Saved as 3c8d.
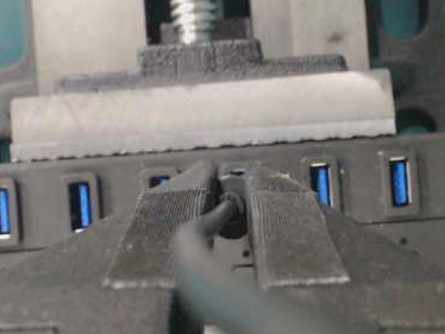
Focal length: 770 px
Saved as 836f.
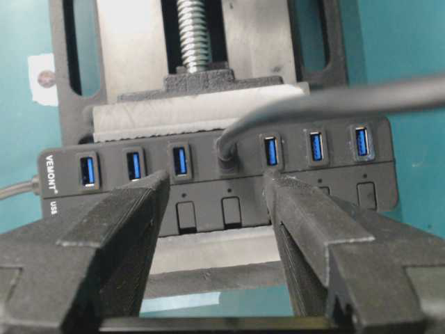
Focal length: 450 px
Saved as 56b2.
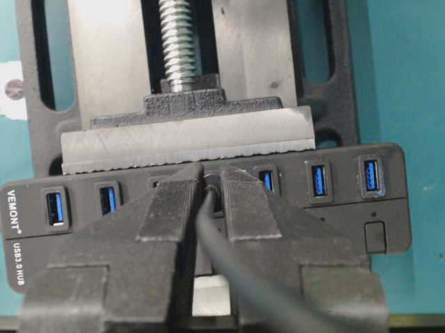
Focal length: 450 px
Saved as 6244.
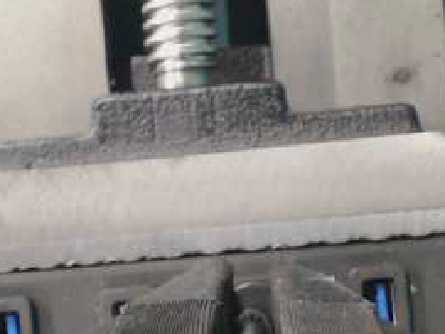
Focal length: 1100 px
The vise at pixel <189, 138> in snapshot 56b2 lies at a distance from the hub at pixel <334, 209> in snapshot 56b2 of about 0.065 meters.
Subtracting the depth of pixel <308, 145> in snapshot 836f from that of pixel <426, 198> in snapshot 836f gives 0.054 meters.
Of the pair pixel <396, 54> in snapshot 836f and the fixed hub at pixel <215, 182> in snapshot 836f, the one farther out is pixel <396, 54> in snapshot 836f.
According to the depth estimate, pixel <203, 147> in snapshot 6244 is 0.192 meters from the camera.
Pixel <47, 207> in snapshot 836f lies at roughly 0.206 meters from the camera.
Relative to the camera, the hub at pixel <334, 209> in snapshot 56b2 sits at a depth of 0.183 meters.
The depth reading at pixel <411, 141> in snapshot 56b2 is 0.236 meters.
